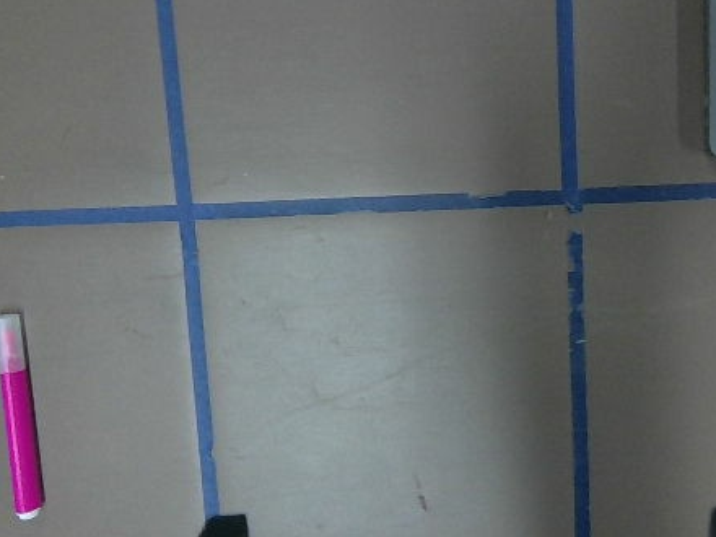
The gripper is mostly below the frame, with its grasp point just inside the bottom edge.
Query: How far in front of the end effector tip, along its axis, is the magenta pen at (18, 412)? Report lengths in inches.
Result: About 12.3 in.
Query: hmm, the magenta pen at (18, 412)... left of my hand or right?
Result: Left.
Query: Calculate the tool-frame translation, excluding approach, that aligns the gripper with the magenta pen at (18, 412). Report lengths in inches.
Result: Left by 10.6 in / down by 3.1 in.
